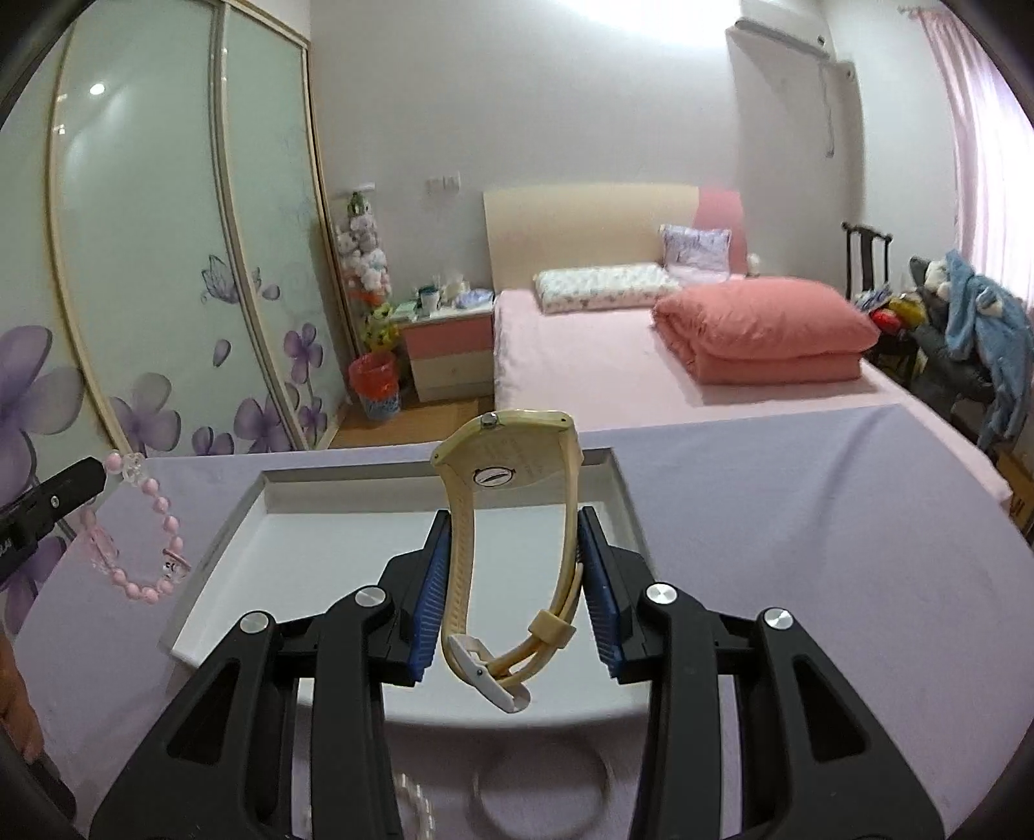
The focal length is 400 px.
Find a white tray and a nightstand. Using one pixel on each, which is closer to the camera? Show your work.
White tray: pixel (307, 537), depth: about 29.8 cm
Nightstand: pixel (450, 345), depth: about 192.8 cm
Depths: 29.8 < 192.8
Closer to the camera: white tray
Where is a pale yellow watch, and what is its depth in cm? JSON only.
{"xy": [511, 447], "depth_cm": 12.5}
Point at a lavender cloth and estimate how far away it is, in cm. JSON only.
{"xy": [848, 520], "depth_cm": 23.9}
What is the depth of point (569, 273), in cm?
190.6
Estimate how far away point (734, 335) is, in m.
0.963
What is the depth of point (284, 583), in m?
0.255
